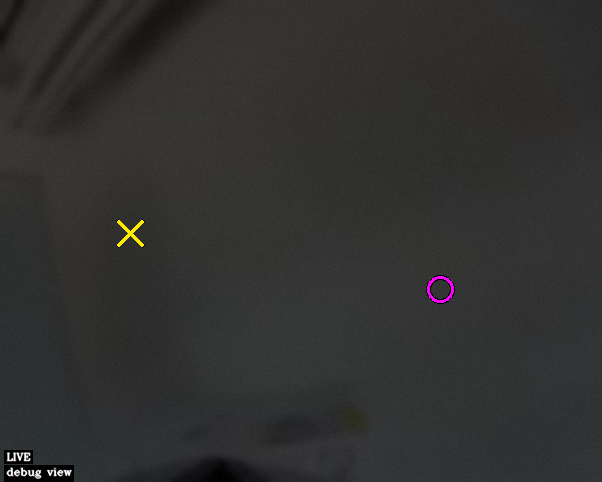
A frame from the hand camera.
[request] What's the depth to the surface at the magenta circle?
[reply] roughly 0.83 m
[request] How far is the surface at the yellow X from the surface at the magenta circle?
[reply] roughly 1.43 m
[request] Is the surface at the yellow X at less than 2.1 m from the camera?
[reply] yes
